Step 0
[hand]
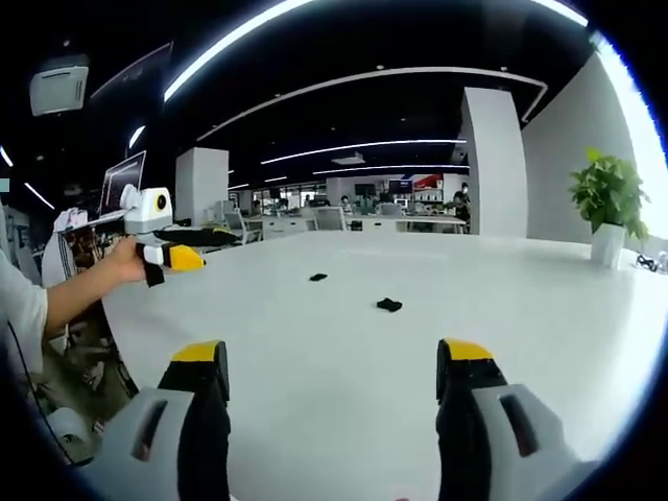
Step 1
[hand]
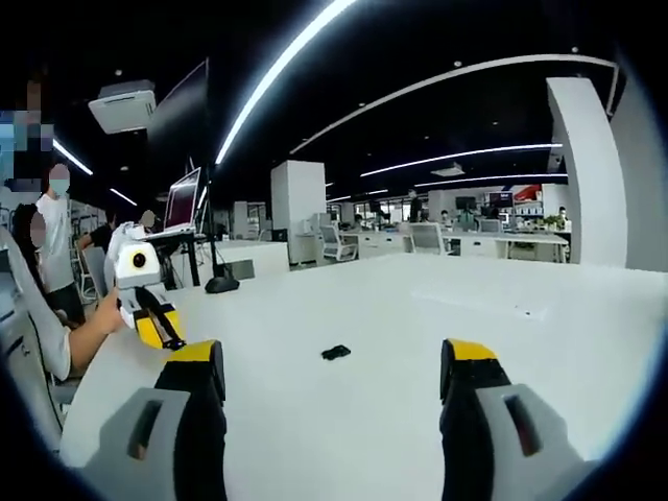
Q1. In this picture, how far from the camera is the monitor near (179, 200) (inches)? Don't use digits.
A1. thirty-one inches

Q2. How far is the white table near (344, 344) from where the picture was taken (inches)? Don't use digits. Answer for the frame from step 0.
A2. eight inches

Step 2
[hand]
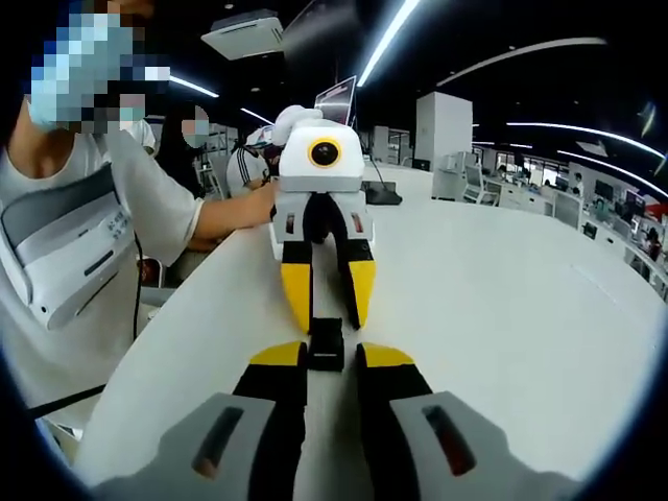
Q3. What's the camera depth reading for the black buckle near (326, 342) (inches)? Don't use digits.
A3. five inches

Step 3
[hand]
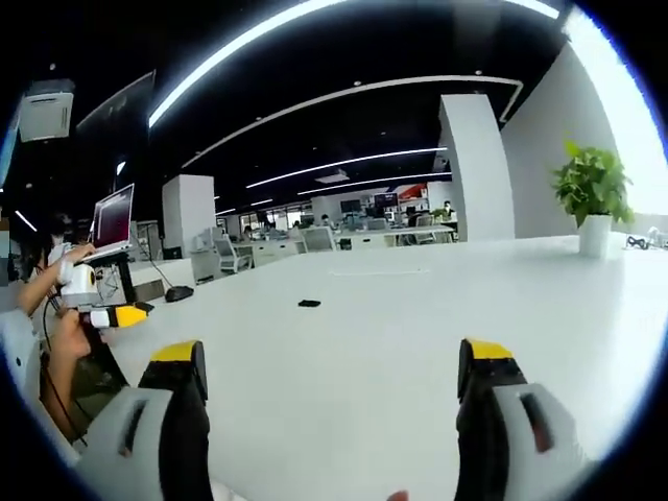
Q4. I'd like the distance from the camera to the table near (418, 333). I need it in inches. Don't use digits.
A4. ten inches

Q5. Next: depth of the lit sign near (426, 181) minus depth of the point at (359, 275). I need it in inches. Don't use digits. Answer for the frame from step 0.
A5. one hundred sixty-four inches

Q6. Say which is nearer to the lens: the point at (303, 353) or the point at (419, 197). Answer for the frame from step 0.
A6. the point at (303, 353)

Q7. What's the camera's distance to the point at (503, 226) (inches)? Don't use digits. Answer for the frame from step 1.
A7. one hundred thirty-one inches

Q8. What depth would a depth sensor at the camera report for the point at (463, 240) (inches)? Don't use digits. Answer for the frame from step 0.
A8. thirty-three inches

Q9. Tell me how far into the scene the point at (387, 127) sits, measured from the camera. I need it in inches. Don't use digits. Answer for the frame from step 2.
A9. one hundred ninety-six inches

